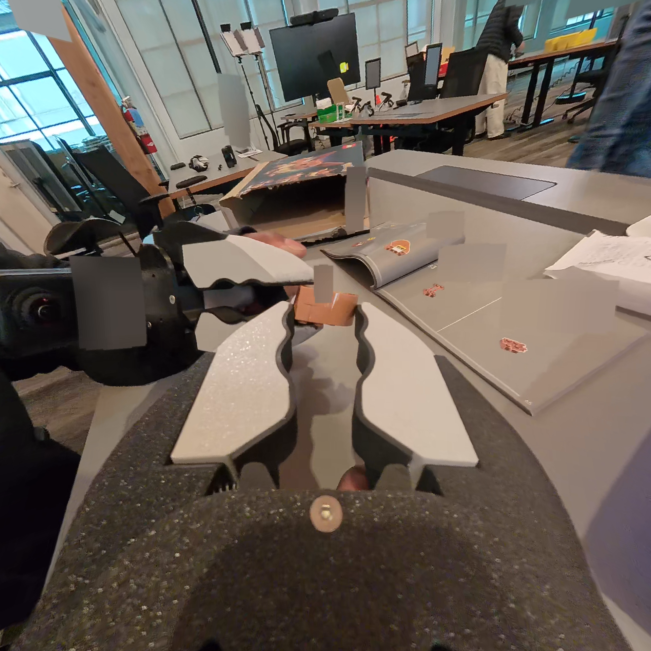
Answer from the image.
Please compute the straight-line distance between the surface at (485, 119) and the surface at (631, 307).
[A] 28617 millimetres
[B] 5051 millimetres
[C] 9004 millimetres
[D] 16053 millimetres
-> [B]
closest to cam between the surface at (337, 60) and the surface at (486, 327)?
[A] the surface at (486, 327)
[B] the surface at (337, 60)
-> [A]
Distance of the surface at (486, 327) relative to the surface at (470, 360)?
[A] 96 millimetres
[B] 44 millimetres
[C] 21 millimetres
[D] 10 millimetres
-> [B]
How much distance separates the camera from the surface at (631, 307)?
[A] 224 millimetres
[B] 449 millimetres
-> [A]
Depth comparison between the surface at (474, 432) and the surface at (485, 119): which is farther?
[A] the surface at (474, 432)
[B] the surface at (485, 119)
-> [B]
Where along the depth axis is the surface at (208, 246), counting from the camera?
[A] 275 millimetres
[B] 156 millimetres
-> [B]
